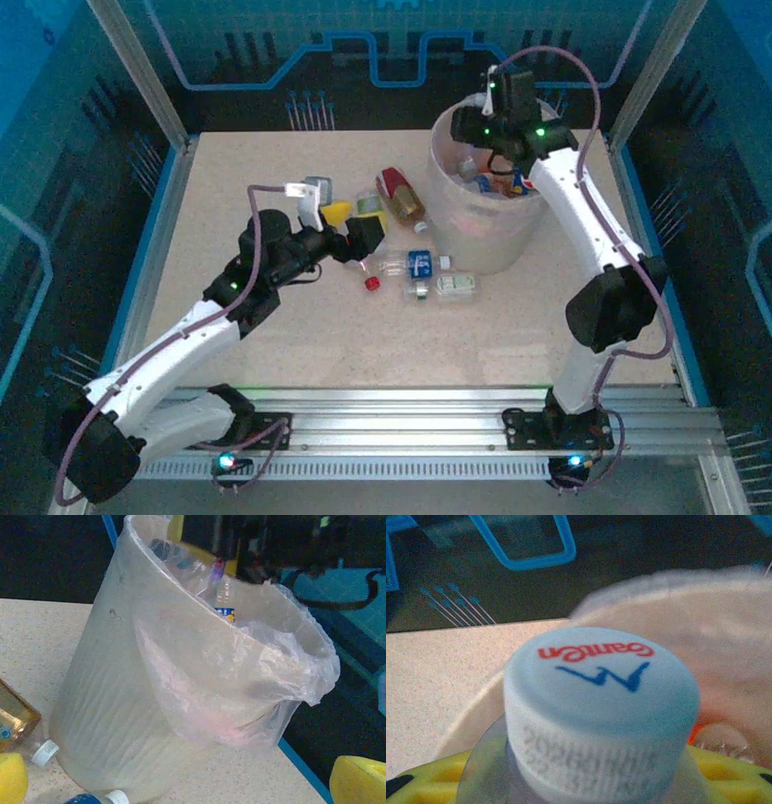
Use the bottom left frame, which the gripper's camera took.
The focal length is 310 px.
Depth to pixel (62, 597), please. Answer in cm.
About 64.7 cm.
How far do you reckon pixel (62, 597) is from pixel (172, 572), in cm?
About 32.8 cm.
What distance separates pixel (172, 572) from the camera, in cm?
About 43.6 cm.
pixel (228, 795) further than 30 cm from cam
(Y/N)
Y.
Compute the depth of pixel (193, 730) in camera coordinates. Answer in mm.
About 268 mm.
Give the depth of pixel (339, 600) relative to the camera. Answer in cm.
About 68.0 cm.
